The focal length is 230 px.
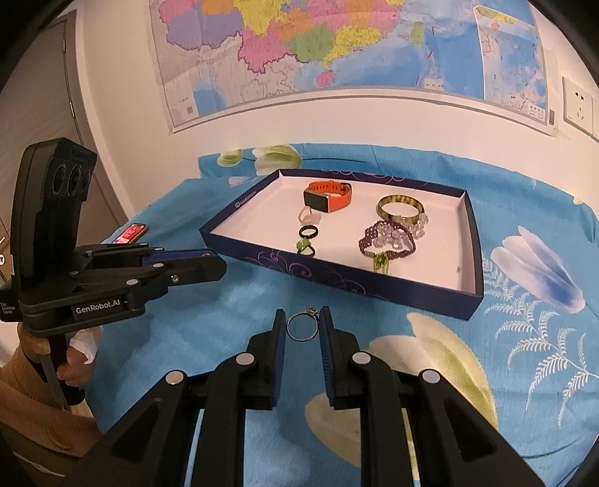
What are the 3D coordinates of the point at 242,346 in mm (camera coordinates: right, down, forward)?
(-48, 70, 172)

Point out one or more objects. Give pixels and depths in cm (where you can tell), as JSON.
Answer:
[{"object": "dark blue tray", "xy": [337, 275], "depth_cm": 18.8}, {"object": "red phone", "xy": [132, 232], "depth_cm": 35.6}, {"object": "map", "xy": [318, 49]}, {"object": "green-stone ring", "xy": [305, 247]}, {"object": "orange smartwatch", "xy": [327, 197], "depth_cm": 27.7}, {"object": "green-brown bangle", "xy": [400, 208]}]

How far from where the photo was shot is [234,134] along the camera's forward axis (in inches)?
18.84

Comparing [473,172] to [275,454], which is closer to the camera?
[275,454]

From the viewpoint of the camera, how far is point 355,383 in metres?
0.070

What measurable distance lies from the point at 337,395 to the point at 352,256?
0.173 meters

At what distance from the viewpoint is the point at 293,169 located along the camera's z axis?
0.359m

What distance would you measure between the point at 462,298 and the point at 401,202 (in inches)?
7.29

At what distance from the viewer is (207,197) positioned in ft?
1.334

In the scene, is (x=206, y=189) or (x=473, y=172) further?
(x=206, y=189)

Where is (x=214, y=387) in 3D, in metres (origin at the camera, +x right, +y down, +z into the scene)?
(-0.028, 0.042, 0.062)

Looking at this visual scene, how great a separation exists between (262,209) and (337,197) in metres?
0.115

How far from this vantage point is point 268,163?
18.44 inches

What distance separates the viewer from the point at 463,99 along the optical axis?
22.9cm

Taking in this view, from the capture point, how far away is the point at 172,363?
0.164 m

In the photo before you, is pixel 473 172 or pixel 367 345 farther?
pixel 473 172

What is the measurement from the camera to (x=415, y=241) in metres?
0.227

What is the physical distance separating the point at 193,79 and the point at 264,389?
0.658 metres
